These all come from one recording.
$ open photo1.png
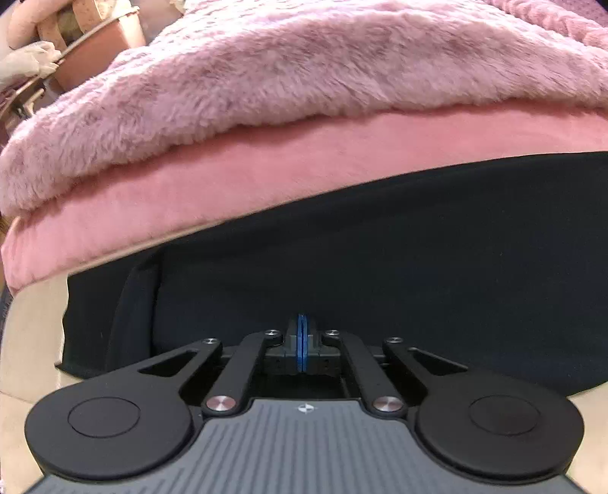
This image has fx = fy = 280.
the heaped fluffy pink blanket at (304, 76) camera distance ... 201 millimetres
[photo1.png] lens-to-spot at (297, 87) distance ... 203 millimetres
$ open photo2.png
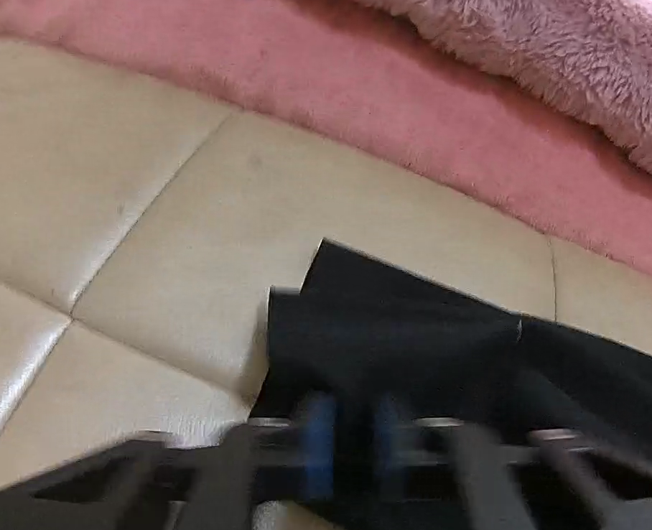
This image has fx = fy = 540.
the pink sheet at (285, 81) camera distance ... 290 millimetres
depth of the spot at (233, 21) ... 295 millimetres
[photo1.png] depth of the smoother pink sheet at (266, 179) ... 222 millimetres
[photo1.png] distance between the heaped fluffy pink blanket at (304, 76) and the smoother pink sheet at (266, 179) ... 93 millimetres
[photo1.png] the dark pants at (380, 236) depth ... 179 millimetres
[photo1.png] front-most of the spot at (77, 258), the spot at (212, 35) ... The spot at (212, 35)
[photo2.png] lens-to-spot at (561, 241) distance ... 283 millimetres
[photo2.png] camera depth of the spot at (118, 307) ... 193 millimetres
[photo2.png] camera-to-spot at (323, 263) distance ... 223 millimetres
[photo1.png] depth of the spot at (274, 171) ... 223 millimetres
